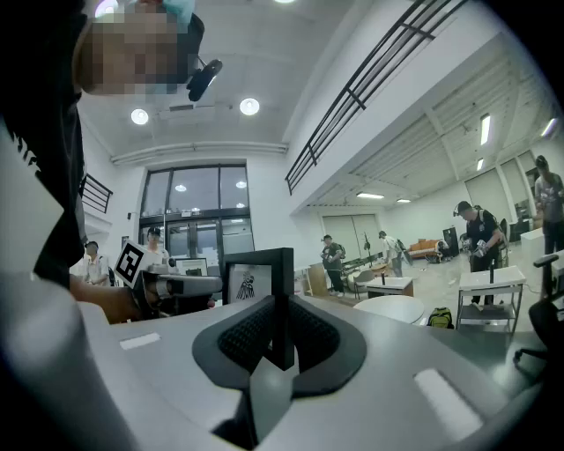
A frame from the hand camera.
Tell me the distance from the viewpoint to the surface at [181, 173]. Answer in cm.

376.3 cm

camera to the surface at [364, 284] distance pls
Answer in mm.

2636 mm

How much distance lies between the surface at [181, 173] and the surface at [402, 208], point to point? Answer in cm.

873.3 cm

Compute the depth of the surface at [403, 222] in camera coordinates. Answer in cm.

461.2 cm

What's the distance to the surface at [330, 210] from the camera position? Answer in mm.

4903 mm

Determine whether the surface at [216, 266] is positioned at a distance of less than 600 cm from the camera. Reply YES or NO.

YES

